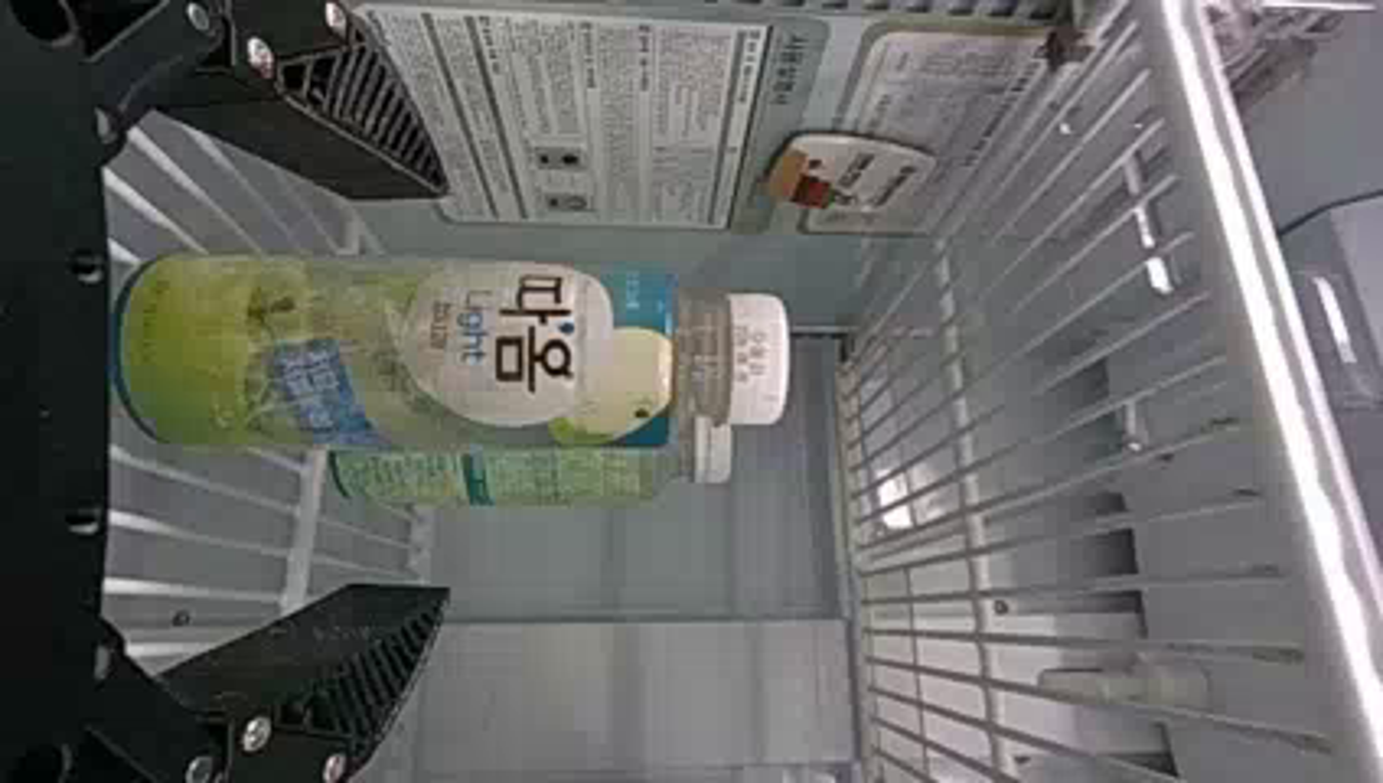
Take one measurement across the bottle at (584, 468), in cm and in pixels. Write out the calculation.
True span ≈ 17.6 cm
Edges: (339, 491), (732, 455)
Span in pixels = sqrt((732 - 339)^2 + (491 - 455)^2) = 395 px
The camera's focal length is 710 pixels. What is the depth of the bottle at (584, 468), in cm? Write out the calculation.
Distance from the camera = focal length * true span / span in pixels = 710 * 17.6 / 395 = 31.6 cm
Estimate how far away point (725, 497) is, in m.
0.49
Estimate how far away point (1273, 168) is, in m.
0.32
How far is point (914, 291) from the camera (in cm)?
37.4
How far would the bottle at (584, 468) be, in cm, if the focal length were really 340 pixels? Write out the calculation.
Distance from the camera = focal length * true span / span in pixels = 340 * 17.6 / 395 = 15.1 cm
